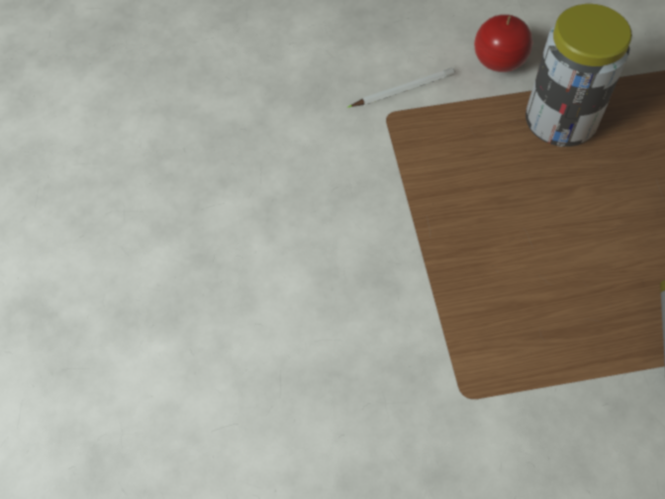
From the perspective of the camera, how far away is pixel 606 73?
2.556 feet

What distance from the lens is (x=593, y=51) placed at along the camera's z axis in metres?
0.765

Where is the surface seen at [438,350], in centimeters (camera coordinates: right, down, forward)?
(10.1, 9.6, 76.5)

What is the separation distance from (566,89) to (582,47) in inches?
1.95

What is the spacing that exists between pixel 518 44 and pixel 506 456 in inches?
17.74

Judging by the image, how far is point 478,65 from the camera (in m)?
0.944

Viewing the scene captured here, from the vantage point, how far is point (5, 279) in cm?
80.9

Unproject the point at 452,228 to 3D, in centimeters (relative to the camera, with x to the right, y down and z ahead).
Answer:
(12.4, -2.2, 83.3)

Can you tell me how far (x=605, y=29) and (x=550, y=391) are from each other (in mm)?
350

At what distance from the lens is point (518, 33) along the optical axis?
892mm

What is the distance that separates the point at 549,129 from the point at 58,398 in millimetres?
567

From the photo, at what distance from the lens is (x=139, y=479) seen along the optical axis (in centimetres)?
70.6

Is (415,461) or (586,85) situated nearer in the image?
(415,461)

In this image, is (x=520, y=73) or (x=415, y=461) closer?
(x=415, y=461)

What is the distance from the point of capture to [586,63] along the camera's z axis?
77.2cm

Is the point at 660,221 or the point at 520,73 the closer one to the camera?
the point at 660,221

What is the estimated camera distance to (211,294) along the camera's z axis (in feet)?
2.617
